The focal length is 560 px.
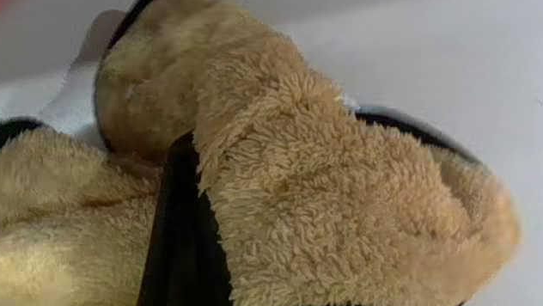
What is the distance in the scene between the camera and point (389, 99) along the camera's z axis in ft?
0.817

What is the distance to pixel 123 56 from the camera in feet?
0.523

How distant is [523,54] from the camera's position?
258 millimetres

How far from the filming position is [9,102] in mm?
209

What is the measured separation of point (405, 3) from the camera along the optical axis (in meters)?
0.247

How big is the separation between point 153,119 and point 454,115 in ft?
0.503

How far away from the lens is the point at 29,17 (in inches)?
8.16

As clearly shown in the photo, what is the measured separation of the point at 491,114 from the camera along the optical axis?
25.6cm

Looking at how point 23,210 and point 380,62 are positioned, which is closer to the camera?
point 23,210

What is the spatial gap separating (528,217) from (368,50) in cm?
10.2

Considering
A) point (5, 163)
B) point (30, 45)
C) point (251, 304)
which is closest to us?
point (251, 304)

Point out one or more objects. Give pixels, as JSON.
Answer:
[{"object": "towel", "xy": [318, 204]}]

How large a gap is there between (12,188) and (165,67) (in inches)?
2.07

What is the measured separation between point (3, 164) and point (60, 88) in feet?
0.329

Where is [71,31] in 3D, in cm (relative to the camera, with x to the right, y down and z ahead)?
(-8.0, -4.9, 21.3)

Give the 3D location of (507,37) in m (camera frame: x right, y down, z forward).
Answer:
(0.099, -0.049, 0.256)

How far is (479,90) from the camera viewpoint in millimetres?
255

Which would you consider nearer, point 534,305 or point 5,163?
point 5,163
